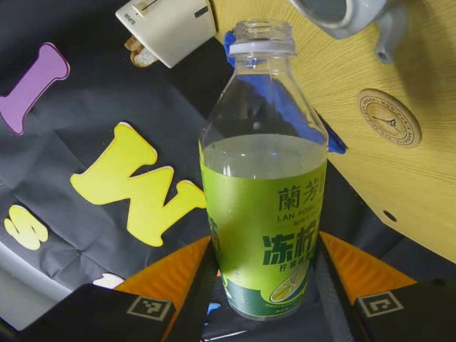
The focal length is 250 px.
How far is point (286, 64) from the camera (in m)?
0.103
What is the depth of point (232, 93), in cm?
10.1
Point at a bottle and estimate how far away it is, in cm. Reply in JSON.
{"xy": [263, 138], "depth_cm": 9.2}
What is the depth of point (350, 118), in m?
0.367
